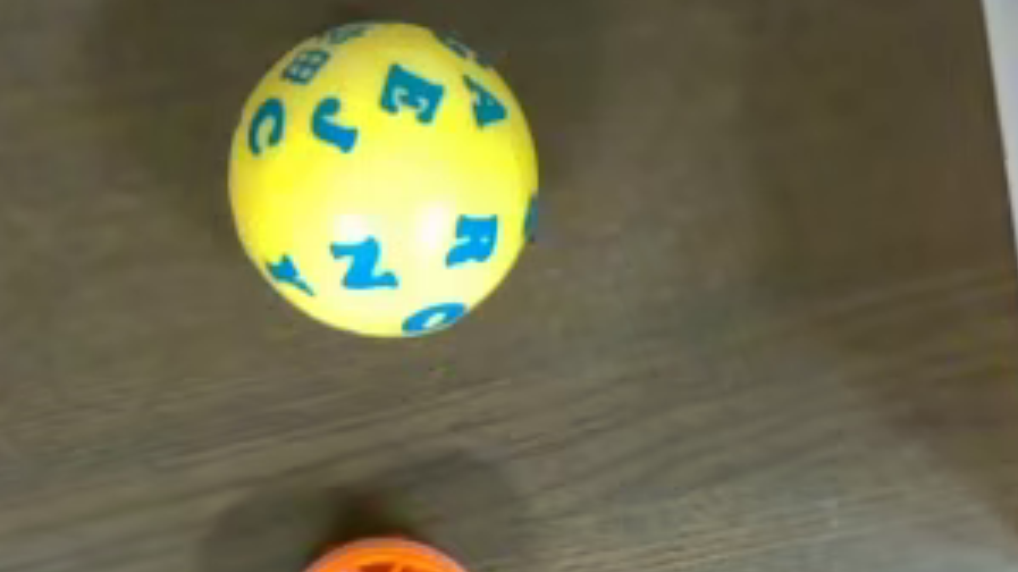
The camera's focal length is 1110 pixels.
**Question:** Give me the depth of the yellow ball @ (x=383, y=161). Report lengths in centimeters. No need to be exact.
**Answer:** 21cm.

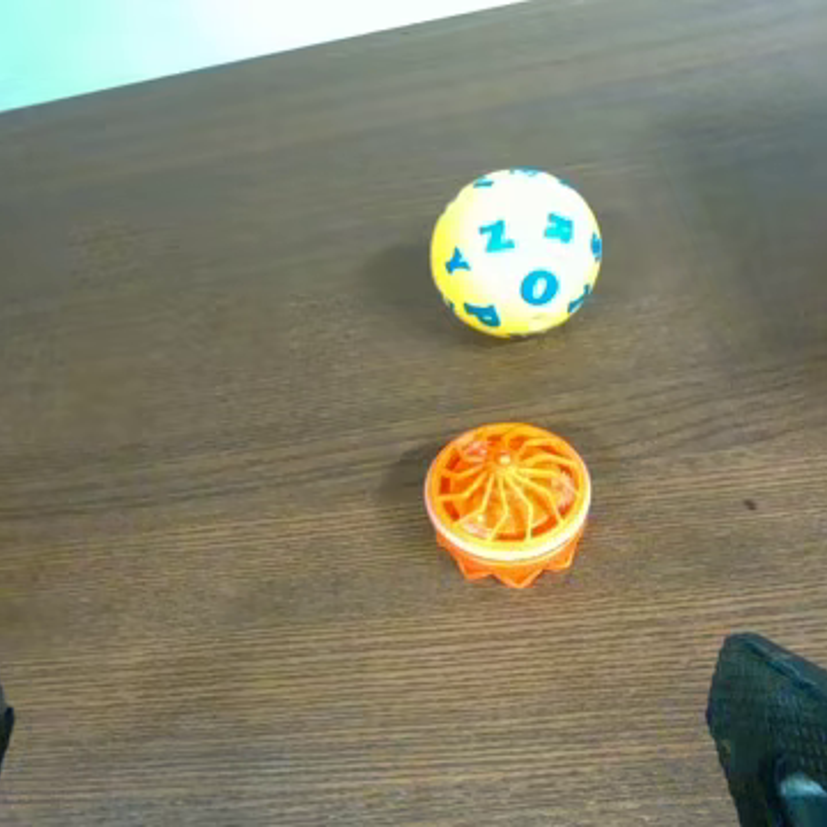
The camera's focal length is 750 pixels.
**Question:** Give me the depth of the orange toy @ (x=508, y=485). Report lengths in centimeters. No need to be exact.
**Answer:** 23cm.

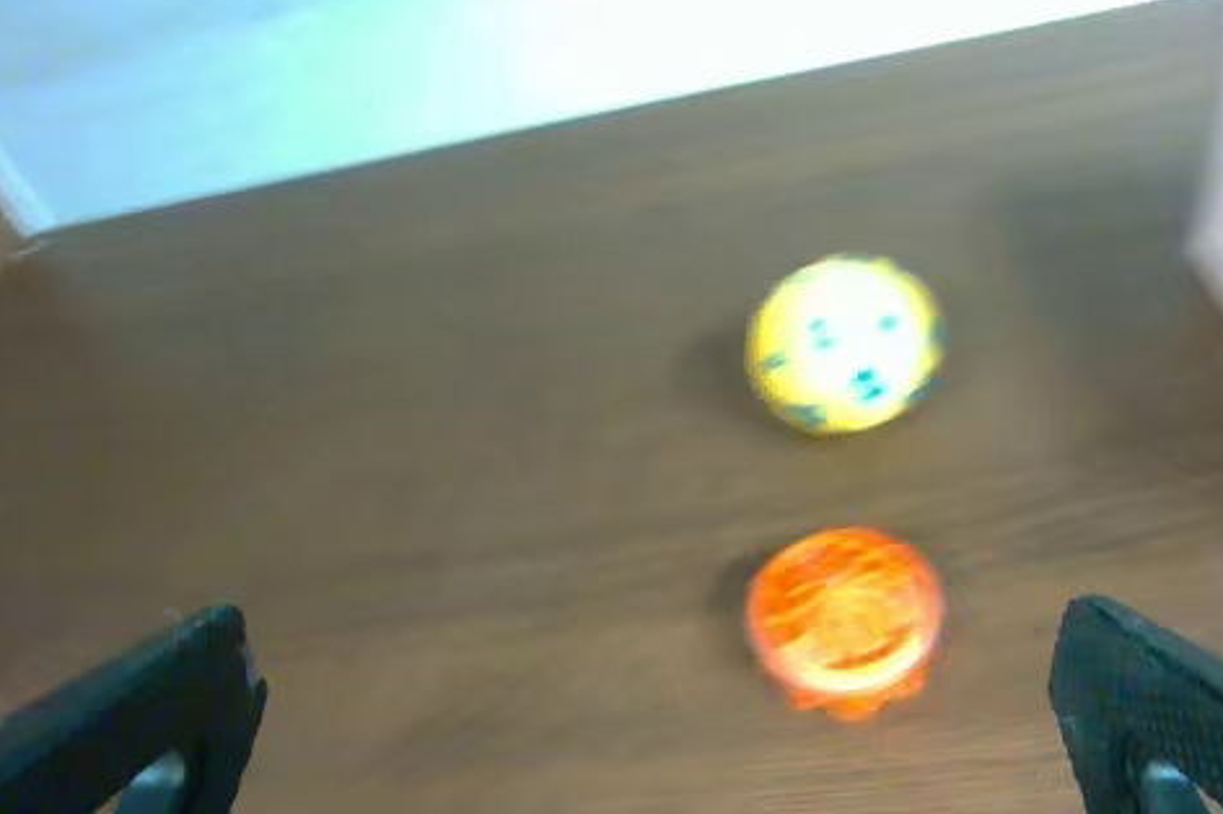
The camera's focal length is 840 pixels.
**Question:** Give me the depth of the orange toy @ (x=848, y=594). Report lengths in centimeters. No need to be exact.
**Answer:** 24cm.

